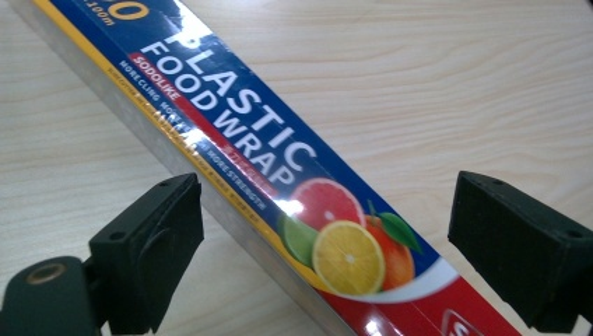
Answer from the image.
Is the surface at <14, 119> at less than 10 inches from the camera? Yes
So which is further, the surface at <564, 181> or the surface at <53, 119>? The surface at <564, 181>.
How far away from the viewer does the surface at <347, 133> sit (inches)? The surface at <347, 133> sits about 8.2 inches away.
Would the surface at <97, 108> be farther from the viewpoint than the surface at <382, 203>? Yes
